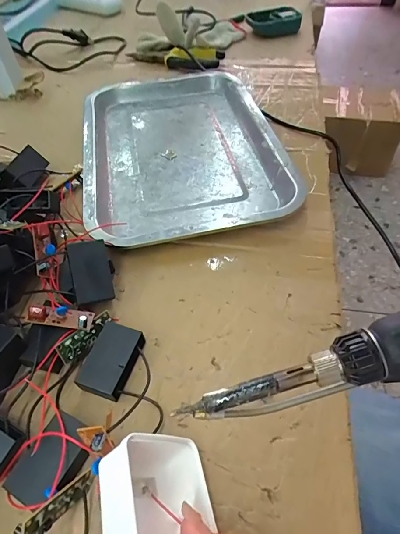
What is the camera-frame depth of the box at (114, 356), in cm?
24.4
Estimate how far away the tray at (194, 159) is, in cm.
39.9
